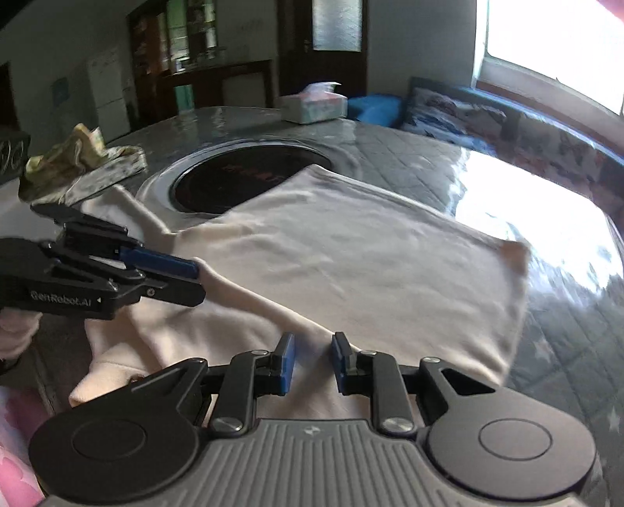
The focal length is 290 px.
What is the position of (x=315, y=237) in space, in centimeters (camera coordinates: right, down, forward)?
(0.3, -2.9, 26.5)

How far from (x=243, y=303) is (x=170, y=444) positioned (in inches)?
5.96

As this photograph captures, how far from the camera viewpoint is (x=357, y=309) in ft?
0.667

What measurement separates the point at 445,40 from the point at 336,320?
2108mm

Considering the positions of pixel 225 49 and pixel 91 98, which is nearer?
pixel 225 49

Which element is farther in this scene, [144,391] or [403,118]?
[403,118]

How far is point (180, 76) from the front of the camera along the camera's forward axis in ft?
6.808

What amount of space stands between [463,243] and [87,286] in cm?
29.9

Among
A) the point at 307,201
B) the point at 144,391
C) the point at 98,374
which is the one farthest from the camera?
the point at 307,201

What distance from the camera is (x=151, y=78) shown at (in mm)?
3099

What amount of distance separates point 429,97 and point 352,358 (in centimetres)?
191.5

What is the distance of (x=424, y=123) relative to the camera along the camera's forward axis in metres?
1.456

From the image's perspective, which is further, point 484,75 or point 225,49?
point 225,49

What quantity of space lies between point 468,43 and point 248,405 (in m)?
2.184

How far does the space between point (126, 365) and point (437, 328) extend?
212mm

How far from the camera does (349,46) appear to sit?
196.3 cm

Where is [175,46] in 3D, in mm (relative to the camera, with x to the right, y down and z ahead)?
(-2041, -3330, 3012)

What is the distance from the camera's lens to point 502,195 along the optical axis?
356mm

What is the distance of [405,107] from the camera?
5.260 ft

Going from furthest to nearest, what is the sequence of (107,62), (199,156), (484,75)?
1. (107,62)
2. (484,75)
3. (199,156)

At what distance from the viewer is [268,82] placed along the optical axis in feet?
7.356

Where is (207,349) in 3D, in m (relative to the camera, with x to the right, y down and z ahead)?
(-0.061, 0.048, 0.159)

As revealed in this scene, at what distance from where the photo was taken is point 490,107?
4.304ft
